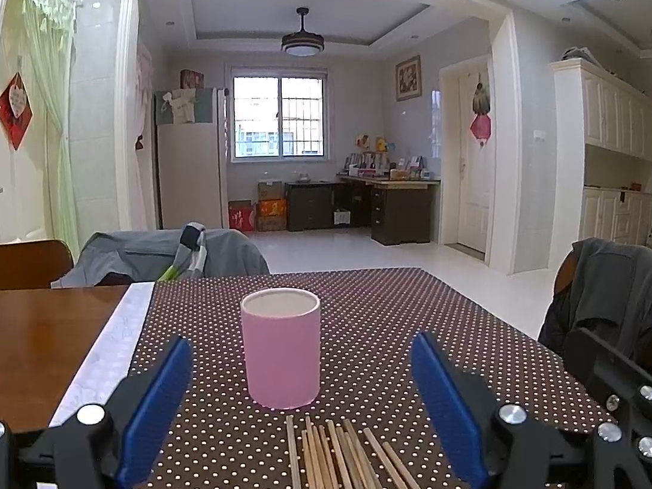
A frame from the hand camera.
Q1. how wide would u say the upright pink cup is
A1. 81 mm.

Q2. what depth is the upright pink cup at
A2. 360 mm.

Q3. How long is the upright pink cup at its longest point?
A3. 137 mm.

